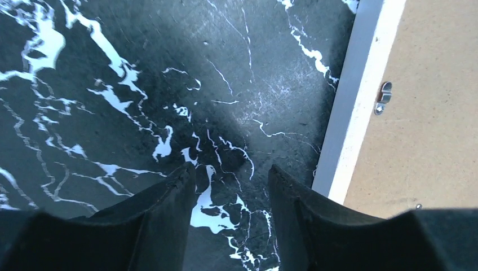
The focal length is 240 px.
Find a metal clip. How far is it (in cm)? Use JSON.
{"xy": [385, 92], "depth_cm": 16.9}
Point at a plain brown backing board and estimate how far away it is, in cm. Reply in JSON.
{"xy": [417, 166], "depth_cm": 20.2}
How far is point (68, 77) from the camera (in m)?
0.127
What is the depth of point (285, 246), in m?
0.098
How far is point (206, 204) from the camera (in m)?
0.173
